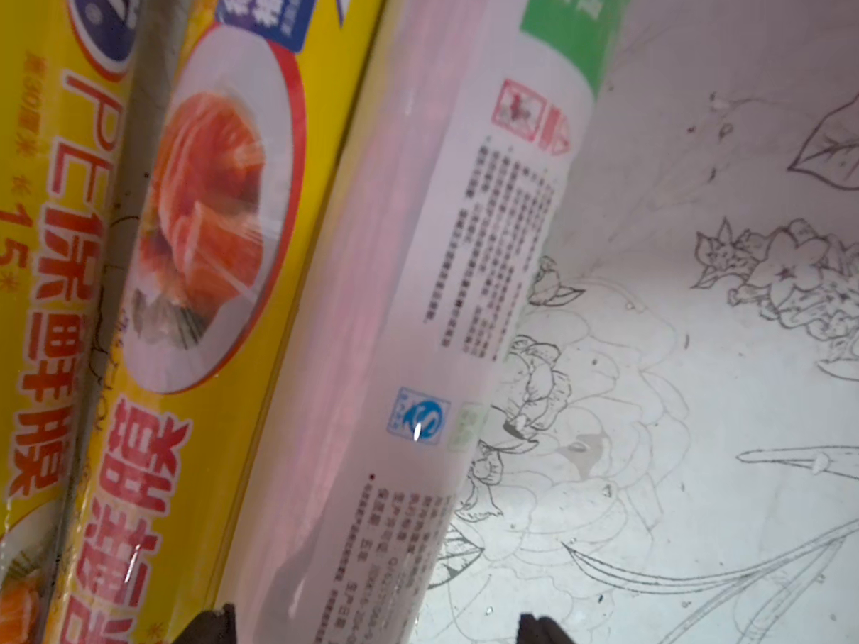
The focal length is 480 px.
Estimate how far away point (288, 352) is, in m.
0.105
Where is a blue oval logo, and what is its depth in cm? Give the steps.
Location: (113, 35)
Edge pixels: (69, 17), (138, 17)
Size in pixels = 138 - 69 = 69 px
True size: about 1.5 cm
Distance from the camera = focal length * true size / size in pixels = 480 * 1.5 / 69 = 10.4 cm
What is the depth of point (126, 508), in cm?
10.3
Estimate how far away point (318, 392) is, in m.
0.093
